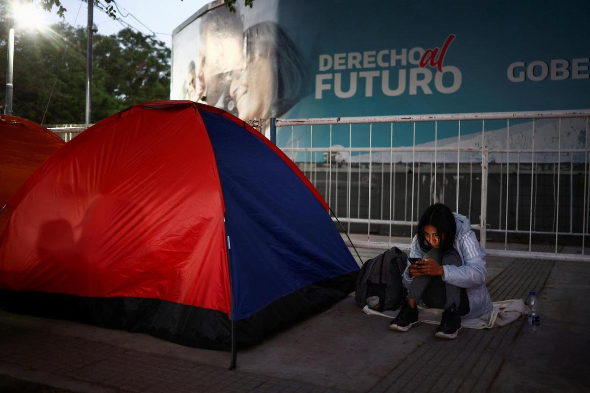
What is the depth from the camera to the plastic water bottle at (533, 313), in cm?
437.5
